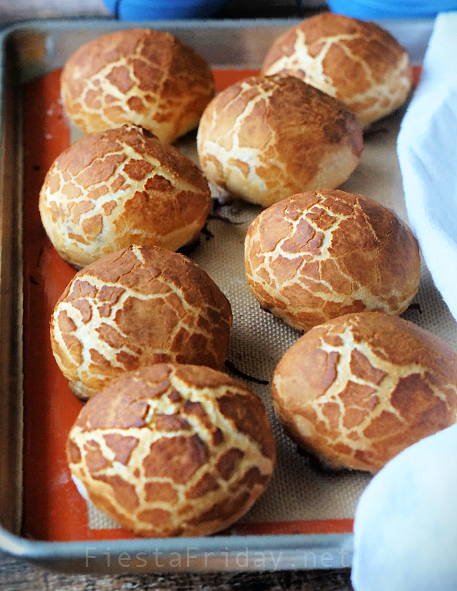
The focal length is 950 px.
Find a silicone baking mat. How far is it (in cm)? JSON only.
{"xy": [247, 347], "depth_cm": 59.0}
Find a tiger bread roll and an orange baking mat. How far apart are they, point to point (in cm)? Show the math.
Tiger bread roll: at (174, 450), depth ≈ 46.7 cm
Orange baking mat: at (40, 364), depth ≈ 58.6 cm
Gap across the image ≈ 9.5 cm
Depth gap = 58.6 − 46.7 = 11.9 cm
Distance = √(gap across the image² + depth gap²) = √(9.5² + 11.9²) = 15.2 cm
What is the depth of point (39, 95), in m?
0.776
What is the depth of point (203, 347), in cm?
53.5
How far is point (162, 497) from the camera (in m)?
0.465
